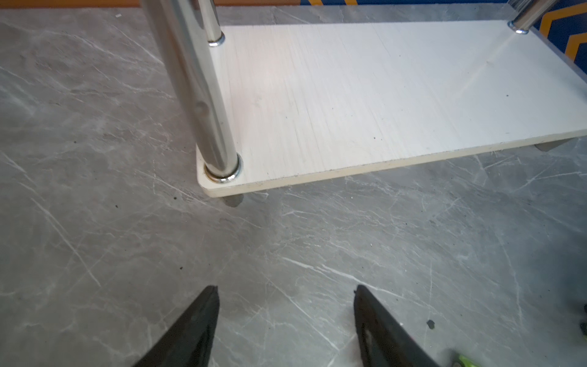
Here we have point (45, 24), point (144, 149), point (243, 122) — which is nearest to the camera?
point (243, 122)

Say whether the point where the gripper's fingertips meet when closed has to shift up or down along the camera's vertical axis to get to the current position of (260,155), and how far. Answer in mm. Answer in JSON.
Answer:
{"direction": "up", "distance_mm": 70}

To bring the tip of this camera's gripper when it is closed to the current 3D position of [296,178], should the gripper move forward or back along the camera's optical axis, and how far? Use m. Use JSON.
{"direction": "forward", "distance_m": 0.084}

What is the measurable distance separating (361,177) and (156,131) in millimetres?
259

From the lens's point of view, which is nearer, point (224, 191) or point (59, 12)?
point (224, 191)

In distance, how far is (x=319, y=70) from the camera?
232 millimetres

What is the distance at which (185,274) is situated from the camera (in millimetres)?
194

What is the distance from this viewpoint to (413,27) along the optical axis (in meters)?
0.29

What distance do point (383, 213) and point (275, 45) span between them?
8.84 inches

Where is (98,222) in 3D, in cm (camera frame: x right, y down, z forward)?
(-18.7, 4.0, 20.5)

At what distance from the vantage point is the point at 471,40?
11.43 inches

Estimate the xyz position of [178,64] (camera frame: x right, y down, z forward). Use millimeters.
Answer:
(-46, -46, 88)

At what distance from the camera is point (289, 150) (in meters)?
0.18

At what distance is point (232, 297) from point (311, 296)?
7.5 cm

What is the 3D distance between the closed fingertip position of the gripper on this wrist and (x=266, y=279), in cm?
11.3

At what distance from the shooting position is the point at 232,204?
0.22m

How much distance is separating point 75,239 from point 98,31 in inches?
12.03

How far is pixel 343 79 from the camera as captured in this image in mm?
230

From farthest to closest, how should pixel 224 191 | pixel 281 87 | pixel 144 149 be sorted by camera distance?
1. pixel 144 149
2. pixel 281 87
3. pixel 224 191

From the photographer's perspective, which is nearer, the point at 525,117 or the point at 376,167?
the point at 376,167

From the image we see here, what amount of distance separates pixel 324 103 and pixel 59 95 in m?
0.33

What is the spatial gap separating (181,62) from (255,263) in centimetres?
17.1

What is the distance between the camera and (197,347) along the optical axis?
0.08 m

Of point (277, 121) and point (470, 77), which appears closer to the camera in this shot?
point (277, 121)

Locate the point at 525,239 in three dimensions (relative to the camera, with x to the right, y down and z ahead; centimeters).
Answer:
(28.5, 6.6, 24.4)

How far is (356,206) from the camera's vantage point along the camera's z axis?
0.786ft

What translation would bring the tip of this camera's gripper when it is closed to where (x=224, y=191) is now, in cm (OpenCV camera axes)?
(-5.0, -4.1, 7.5)
